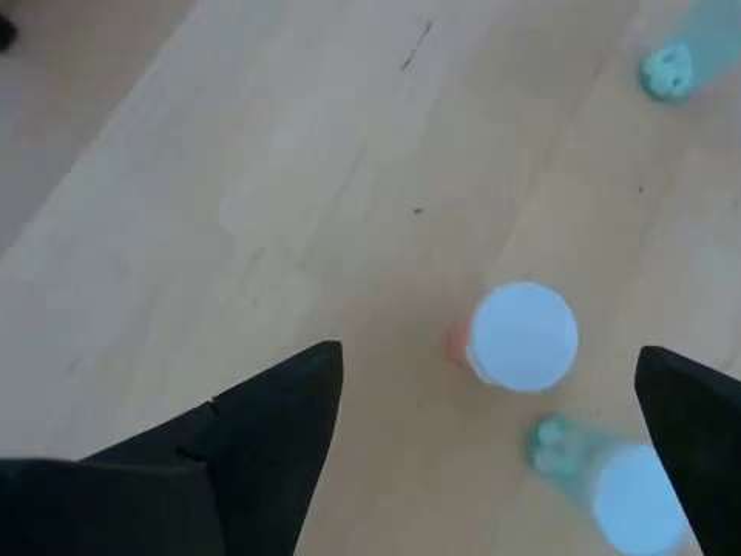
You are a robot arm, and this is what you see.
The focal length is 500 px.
the white cap at pixel column 522, row 335 fingertip range: 1.6 cm
gripper translation to the pale green bottle at pixel column 627, row 494: 3.4 cm right, 3.4 cm down and 0.1 cm back
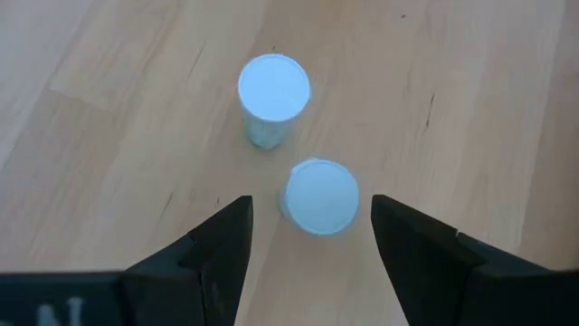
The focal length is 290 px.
the pale bottle at pixel column 320, row 196 fingertip range: 1.0 cm
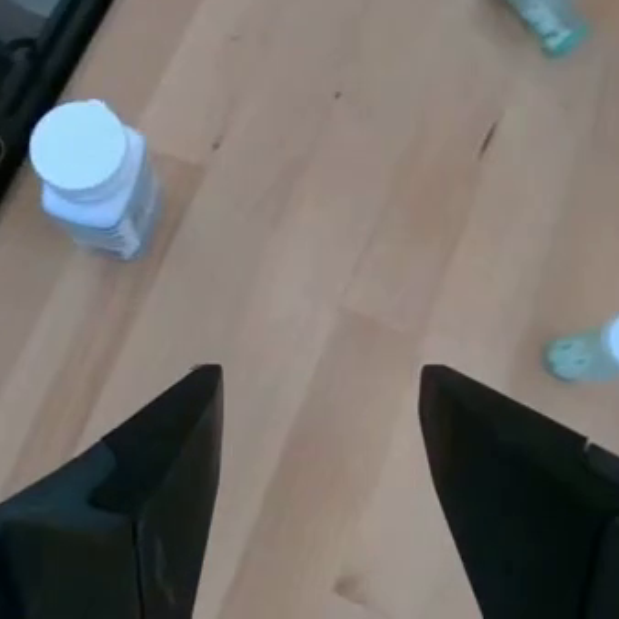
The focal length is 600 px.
the pale green bottle at pixel column 603, row 348 fingertip range: 19.7 cm
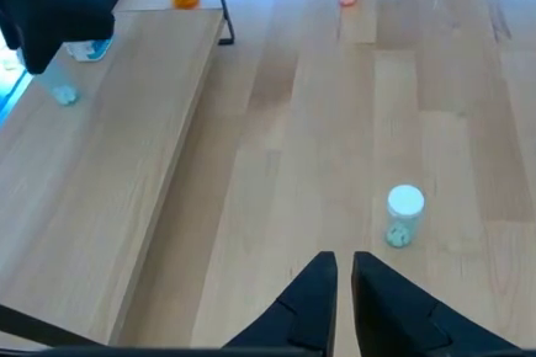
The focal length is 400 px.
the pale green bottle at pixel column 404, row 214 fingertip range: 19.4 cm
